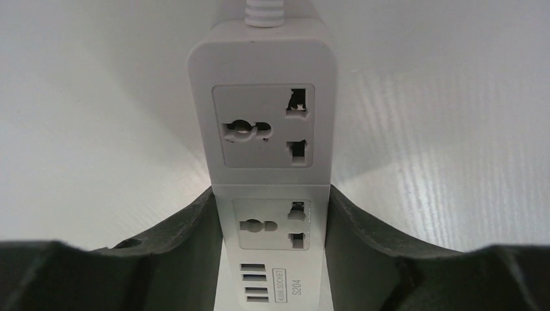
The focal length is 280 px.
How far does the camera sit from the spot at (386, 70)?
approximately 11.5 centimeters

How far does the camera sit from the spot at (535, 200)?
approximately 14.9 centimeters

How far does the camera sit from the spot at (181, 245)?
approximately 7.5 centimeters

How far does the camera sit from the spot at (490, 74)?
approximately 11.3 centimeters

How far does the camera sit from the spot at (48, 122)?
approximately 13.9 centimeters

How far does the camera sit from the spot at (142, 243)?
approximately 7.3 centimeters

